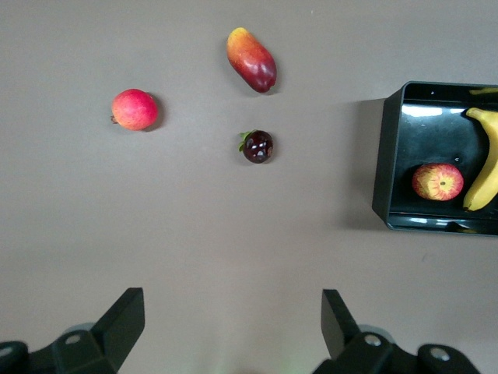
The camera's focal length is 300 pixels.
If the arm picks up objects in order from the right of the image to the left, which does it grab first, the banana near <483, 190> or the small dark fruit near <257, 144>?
The banana.
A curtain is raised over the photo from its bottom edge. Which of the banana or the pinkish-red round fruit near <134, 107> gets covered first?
The banana.
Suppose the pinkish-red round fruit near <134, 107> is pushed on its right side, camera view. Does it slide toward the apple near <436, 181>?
No.
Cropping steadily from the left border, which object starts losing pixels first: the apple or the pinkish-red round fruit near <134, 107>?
The pinkish-red round fruit.
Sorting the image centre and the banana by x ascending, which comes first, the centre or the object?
The centre.
